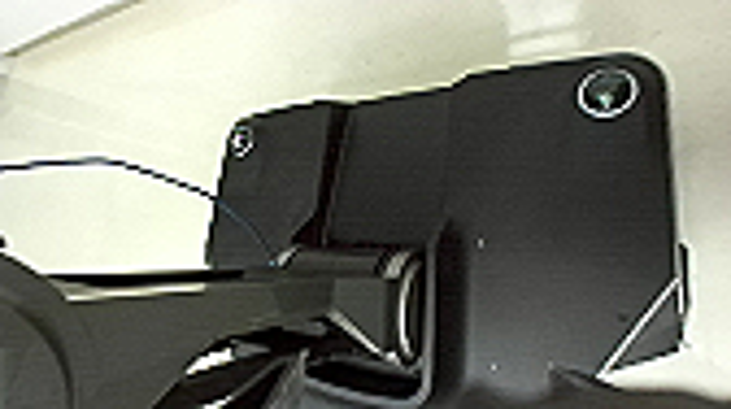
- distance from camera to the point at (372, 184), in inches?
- 23.0 inches or so.
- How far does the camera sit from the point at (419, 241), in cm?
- Roughly 50.4 centimetres.
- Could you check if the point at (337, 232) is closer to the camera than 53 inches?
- yes
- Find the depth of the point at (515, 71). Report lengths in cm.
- Approximately 46.8 centimetres.
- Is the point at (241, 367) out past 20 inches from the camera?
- no
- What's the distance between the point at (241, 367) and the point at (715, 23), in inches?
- Around 32.0 inches.
